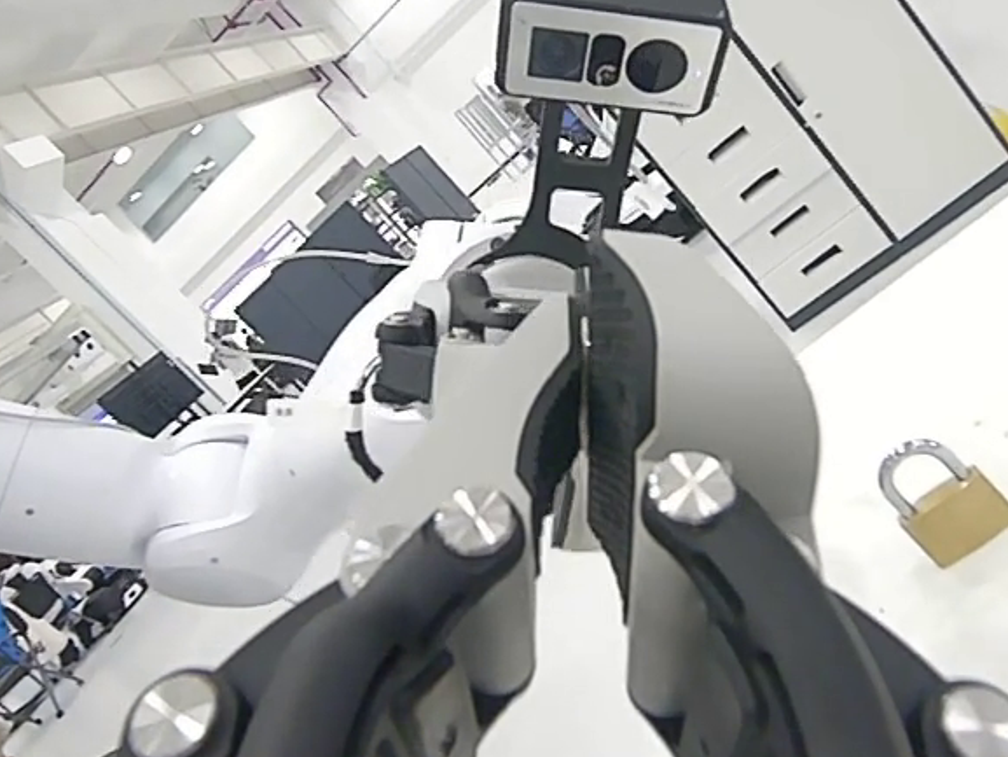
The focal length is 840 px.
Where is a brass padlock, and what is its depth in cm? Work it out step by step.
Position in the image: (966, 507)
Edge pixels: (905, 530), (973, 468)
Size in pixels = √((973 - 905)² + (530 - 468)²) = 92 px
True size ≈ 4.3 cm
Distance from the camera = focal length · true size / size in pixels = 840 · 4.3 / 92 = 39.3 cm
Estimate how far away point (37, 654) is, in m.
4.58
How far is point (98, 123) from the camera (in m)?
5.63
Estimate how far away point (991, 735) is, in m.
0.07
